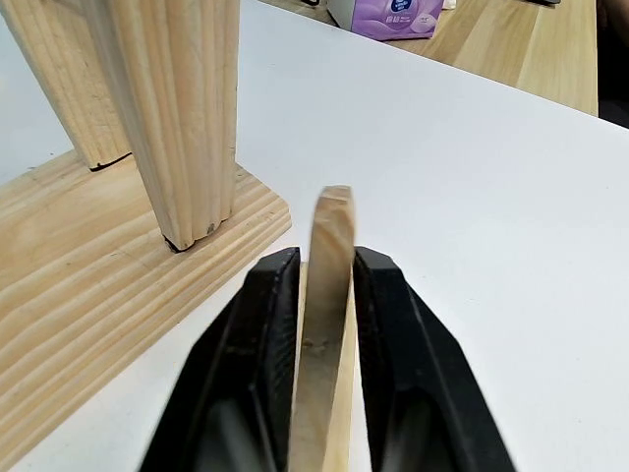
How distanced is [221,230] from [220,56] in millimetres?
101

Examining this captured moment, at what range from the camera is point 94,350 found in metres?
0.146

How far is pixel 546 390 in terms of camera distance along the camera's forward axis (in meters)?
0.170

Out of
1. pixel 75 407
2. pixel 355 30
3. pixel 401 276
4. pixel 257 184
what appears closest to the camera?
pixel 401 276

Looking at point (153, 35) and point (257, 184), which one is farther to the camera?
point (257, 184)

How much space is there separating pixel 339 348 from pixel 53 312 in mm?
149

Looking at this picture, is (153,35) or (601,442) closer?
(153,35)

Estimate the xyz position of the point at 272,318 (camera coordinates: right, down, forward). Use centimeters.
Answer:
(-1.0, 1.6, 6.7)

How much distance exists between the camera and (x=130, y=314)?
0.154 metres

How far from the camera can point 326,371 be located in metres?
0.097

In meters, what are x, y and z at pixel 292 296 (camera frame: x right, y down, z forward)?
(-0.008, 0.015, 0.090)

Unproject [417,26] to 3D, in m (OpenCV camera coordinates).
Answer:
(0.126, -0.286, 0.386)

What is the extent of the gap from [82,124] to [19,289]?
3.91 inches

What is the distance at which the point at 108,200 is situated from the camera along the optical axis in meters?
0.185

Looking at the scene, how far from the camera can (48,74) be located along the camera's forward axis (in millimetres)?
153

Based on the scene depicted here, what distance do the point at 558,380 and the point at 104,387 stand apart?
0.251 meters

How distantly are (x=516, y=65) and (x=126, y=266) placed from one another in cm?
50.8

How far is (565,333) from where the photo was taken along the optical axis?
188mm

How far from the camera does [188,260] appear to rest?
17.0 centimetres

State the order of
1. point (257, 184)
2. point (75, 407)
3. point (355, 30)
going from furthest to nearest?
1. point (355, 30)
2. point (257, 184)
3. point (75, 407)

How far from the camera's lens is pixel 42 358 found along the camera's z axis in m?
0.138

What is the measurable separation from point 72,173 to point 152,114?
0.142m

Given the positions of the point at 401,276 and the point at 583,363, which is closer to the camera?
the point at 401,276
